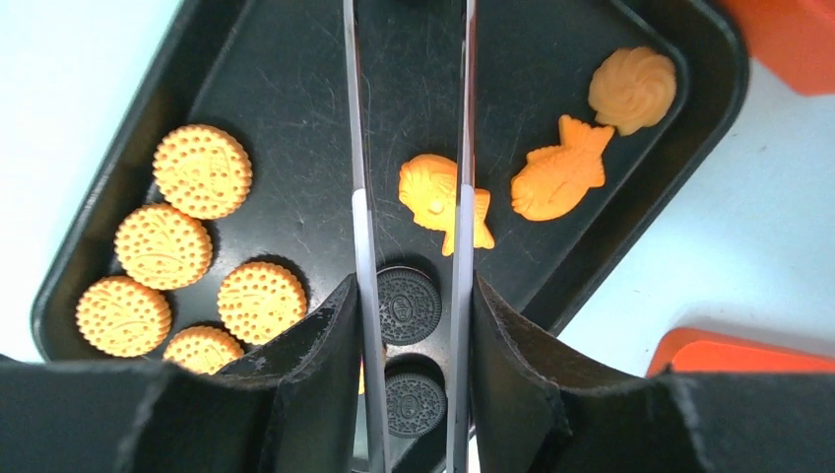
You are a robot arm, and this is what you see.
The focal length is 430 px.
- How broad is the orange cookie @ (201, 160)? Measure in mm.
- It measures about 49 mm.
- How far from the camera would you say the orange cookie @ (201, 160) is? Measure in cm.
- The orange cookie @ (201, 160) sits about 21.5 cm away.
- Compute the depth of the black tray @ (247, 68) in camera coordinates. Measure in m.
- That's 0.214 m.
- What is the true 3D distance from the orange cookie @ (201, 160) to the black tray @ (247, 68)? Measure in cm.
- Estimated: 5.2 cm.
